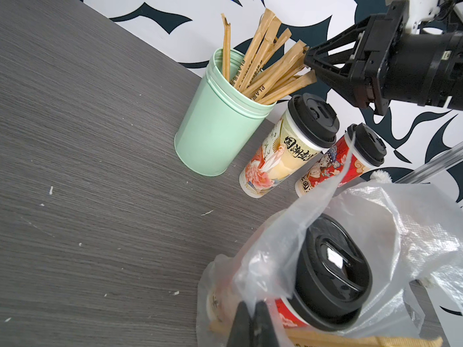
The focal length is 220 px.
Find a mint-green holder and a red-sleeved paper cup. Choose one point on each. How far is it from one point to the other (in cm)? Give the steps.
Mint-green holder: at (223, 119), depth ≈ 29.0 cm
Red-sleeved paper cup: at (368, 150), depth ≈ 38.1 cm
Gap across the image ≈ 24.1 cm
Depth gap = 38.1 - 29.0 = 9.1 cm
Distance = sqrt(gap across the image^2 + depth gap^2) = sqrt(24.1^2 + 9.1^2) = 25.8 cm
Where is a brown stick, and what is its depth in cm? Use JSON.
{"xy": [227, 61], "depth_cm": 30.1}
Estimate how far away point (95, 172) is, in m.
0.277
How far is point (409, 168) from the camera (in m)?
0.795
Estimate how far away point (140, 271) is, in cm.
25.1
